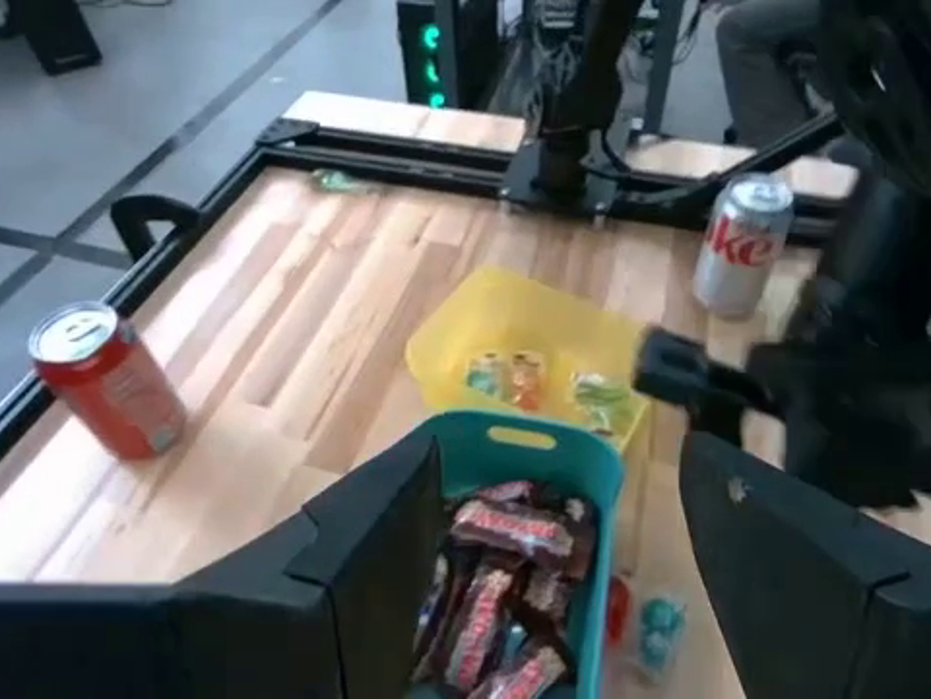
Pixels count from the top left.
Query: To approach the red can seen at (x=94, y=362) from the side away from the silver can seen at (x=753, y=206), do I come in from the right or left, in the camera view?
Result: left
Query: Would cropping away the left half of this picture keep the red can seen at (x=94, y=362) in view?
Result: no
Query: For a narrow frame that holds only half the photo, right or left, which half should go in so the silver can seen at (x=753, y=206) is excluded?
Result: left
